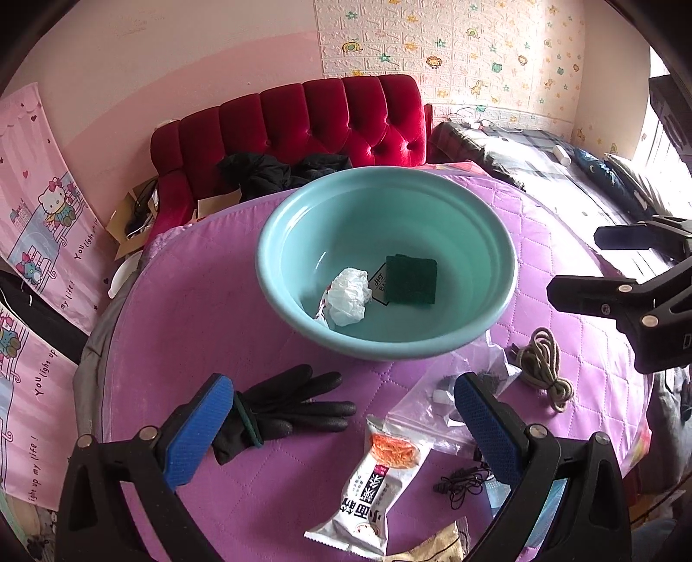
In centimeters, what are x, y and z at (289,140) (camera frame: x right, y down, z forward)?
(-21.1, -65.6, 94.2)

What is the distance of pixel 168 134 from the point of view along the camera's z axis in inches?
31.13

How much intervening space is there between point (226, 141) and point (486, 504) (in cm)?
126.8

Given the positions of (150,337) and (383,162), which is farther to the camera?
(383,162)

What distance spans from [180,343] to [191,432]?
0.283 m

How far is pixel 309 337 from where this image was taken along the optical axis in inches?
7.86

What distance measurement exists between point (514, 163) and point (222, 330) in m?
1.287

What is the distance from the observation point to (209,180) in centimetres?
94.2

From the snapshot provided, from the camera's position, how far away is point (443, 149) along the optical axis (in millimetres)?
1168

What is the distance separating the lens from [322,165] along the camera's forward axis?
3.099 ft

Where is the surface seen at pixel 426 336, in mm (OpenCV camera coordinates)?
(95, 41, 283)

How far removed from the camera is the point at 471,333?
0.184 metres

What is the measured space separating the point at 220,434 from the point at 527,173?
1343 millimetres

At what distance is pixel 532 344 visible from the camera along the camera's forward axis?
24.0 centimetres

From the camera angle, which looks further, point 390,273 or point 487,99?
point 487,99

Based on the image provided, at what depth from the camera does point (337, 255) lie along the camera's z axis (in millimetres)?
359

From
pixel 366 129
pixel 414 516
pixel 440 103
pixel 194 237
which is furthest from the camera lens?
pixel 440 103

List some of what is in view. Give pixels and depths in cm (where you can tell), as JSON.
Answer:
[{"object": "teal basin", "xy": [497, 241], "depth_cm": 24.9}, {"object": "red tufted sofa", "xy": [312, 116], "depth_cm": 91.5}, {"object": "snack packet", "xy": [381, 468], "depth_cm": 19.8}, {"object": "coiled beige rope", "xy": [542, 368]}, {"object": "crumpled white plastic bag", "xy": [348, 296], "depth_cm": 27.2}, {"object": "black glove", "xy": [285, 404], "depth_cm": 23.5}]
